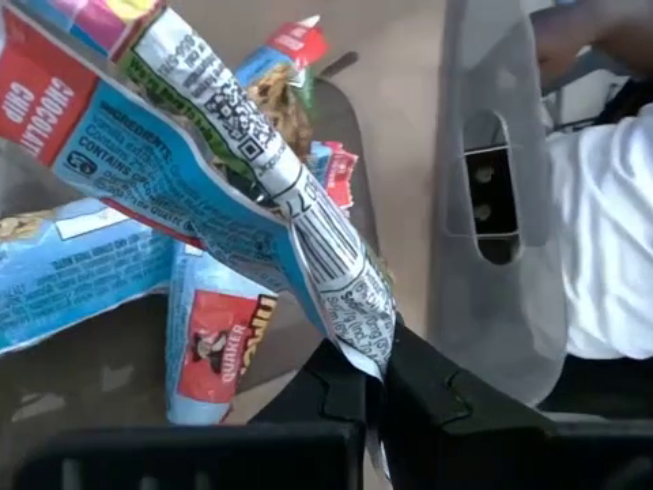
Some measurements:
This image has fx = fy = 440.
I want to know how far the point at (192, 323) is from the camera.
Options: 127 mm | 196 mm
127 mm

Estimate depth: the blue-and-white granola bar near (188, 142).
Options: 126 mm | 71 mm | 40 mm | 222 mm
71 mm

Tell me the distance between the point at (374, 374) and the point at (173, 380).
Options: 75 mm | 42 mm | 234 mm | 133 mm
75 mm

